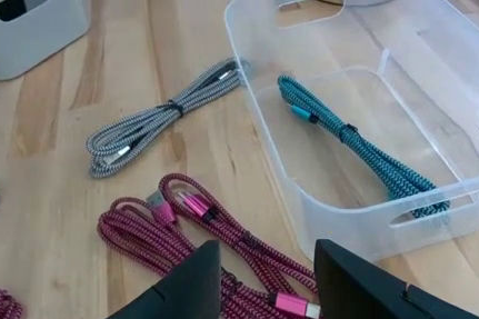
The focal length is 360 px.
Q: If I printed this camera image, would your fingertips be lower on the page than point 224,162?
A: Yes
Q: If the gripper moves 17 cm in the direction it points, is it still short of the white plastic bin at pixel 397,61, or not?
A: Yes
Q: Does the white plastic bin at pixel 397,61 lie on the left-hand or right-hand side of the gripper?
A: right
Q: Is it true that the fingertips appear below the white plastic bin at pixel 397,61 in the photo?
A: Yes
